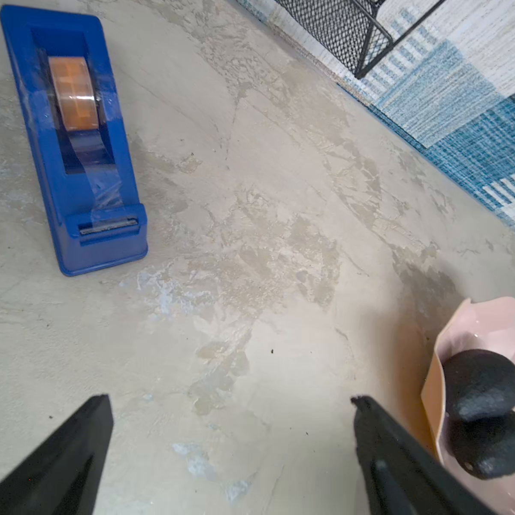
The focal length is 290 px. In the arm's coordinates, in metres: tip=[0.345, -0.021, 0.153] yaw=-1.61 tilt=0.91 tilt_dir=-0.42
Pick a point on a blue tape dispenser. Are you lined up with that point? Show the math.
Blue tape dispenser: at (56, 45)
Where the gripper would land if lowered vertically: (147, 388)
Gap right in the picture ≈ -0.088 m
Gap up in the picture ≈ 0.198 m
Picture right, in the arm's axes = (cos(yaw), sin(yaw)) = (cos(-1.61), sin(-1.61)) = (-0.039, -0.999)
Picture up, in the arm's axes = (-sin(yaw), cos(yaw)) = (0.999, -0.039)
Move = gap right · picture right + gap up · picture up = -0.088 · (-0.039, -0.999) + 0.198 · (0.999, -0.039) = (0.201, 0.080) m
New position = tip + move = (0.345, -0.021) + (0.201, 0.080) = (0.546, 0.059) m
Distance to move = √(0.201² + 0.080²) = 0.216 m
Lined up (within 0.02 m)? 0.216 ≥ 0.02, so no
